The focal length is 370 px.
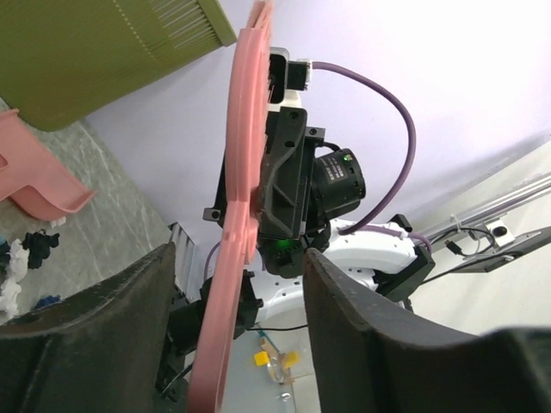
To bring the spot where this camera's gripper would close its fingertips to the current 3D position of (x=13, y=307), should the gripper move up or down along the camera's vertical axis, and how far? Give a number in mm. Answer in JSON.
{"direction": "down", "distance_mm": 76}

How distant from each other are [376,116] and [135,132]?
0.47 m

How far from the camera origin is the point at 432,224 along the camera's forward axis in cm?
86.2

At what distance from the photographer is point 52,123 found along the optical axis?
50.1 centimetres

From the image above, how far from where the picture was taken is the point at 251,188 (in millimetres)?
152

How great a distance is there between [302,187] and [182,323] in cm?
34.5

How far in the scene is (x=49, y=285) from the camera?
38.8cm

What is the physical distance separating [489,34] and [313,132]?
58.8cm

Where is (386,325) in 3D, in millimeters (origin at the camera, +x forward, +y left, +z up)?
(75, -22, -24)

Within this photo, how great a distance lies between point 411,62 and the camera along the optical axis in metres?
0.70

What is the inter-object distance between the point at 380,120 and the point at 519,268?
51.4 cm

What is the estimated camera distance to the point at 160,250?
0.13 metres

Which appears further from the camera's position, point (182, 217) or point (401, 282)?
point (182, 217)

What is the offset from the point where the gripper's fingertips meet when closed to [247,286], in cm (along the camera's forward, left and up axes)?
(37.8, 2.5, -9.6)

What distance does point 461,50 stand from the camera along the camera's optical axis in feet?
2.32

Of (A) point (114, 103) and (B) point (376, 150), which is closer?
(A) point (114, 103)

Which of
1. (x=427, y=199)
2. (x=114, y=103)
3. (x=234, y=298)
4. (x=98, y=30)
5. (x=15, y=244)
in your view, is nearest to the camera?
(x=234, y=298)

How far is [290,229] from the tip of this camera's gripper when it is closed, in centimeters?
12.5

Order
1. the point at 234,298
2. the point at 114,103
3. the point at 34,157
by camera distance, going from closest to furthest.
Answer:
the point at 234,298
the point at 34,157
the point at 114,103

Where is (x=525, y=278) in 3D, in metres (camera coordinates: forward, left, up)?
(0.921, -0.599, -0.173)

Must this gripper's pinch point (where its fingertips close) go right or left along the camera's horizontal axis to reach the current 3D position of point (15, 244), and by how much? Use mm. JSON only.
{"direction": "left", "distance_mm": 234}

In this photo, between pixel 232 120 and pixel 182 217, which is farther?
pixel 182 217

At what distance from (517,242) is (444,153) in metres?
0.22

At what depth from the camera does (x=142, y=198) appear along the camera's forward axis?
2.311 ft

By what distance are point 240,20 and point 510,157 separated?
623 mm

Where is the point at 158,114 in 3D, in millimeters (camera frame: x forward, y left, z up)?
(690, 221, 173)

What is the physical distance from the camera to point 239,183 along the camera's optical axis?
0.14 metres
